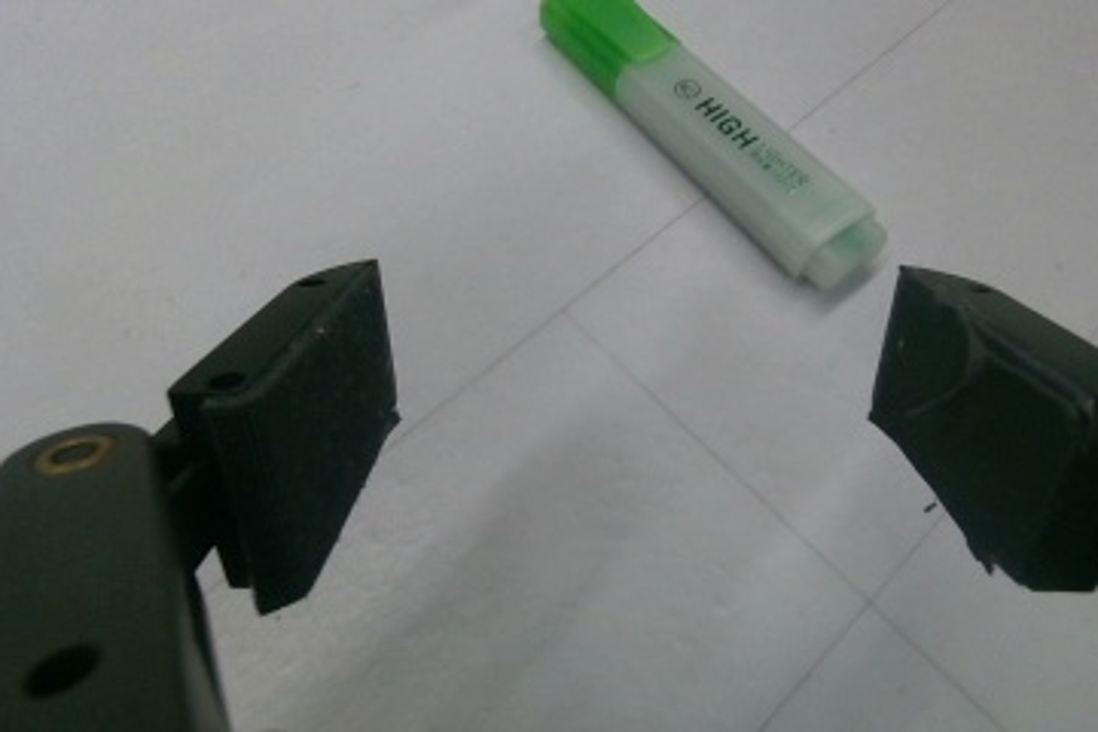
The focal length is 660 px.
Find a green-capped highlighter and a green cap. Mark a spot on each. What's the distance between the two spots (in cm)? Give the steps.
Green-capped highlighter: at (788, 199), depth ≈ 15.7 cm
Green cap: at (602, 32), depth ≈ 18.4 cm
Gap across the image ≈ 6.9 cm
Depth gap = 18.4 - 15.7 = 2.7 cm
Straight-line distance = √(gap across the image² + depth gap²) = √(6.9² + 2.7²) = 7.4 cm
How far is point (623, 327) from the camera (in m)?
0.160
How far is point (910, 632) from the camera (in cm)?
12.9
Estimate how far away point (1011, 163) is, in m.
0.179
